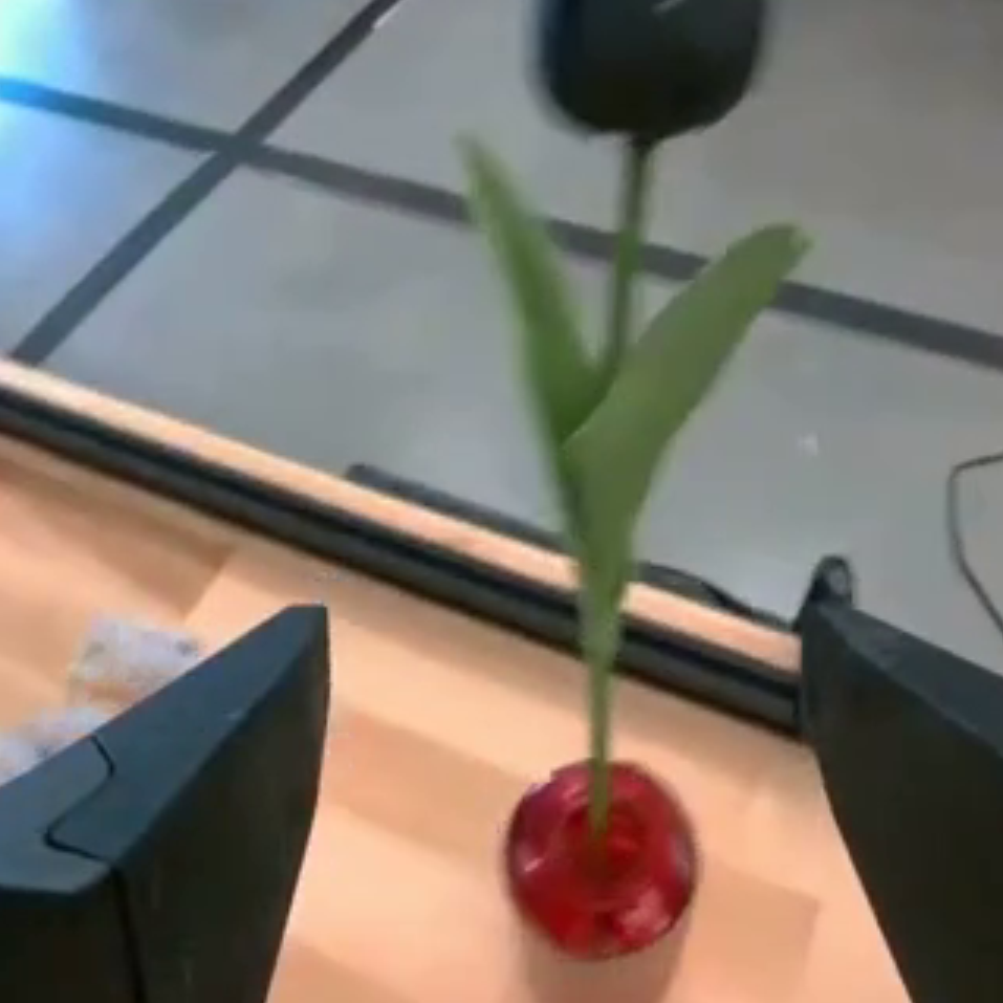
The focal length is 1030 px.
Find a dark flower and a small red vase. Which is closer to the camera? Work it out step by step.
Dark flower: pixel (649, 17), depth ≈ 13.8 cm
Small red vase: pixel (598, 859), depth ≈ 26.0 cm
Depths: 13.8 < 26.0
Closer to the camera: dark flower
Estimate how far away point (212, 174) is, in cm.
202.6
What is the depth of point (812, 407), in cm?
157.6
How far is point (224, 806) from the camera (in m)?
0.072
